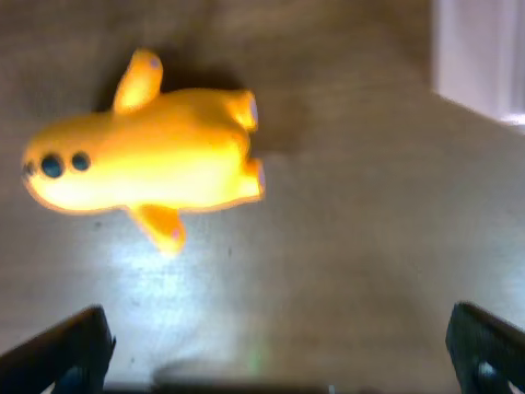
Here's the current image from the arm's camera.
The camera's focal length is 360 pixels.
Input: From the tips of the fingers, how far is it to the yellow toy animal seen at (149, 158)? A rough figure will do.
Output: Roughly 12 centimeters
